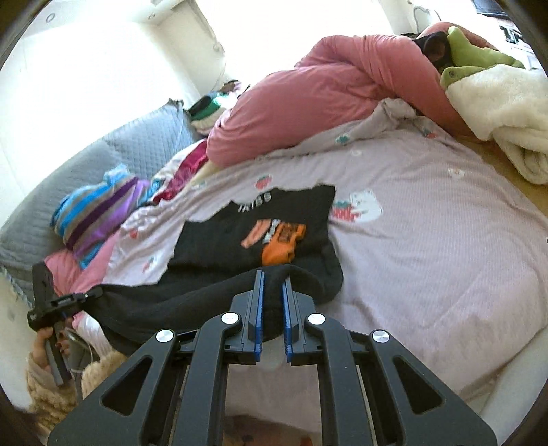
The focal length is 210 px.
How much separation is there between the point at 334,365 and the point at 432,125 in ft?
1.952

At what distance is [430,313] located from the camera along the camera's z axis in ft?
0.533

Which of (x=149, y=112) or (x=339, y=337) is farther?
(x=149, y=112)

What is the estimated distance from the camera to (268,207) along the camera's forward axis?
0.475 meters

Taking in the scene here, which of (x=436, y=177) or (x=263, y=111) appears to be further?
(x=263, y=111)

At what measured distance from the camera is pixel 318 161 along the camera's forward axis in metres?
0.543

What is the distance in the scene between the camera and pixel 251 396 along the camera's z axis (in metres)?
0.188

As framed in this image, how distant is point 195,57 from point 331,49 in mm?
2750

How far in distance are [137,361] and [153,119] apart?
1969 mm

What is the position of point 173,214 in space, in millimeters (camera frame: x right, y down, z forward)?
(-368, -41, 724)

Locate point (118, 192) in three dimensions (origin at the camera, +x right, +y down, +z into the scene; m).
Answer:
(-0.753, -0.159, 0.818)

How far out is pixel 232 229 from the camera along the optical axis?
46.4 centimetres

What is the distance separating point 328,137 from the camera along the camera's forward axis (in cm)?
53.8

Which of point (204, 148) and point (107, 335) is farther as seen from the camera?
point (204, 148)

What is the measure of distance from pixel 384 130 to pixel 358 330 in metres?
0.527

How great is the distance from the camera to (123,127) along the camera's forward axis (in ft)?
3.981

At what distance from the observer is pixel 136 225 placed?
0.740 m
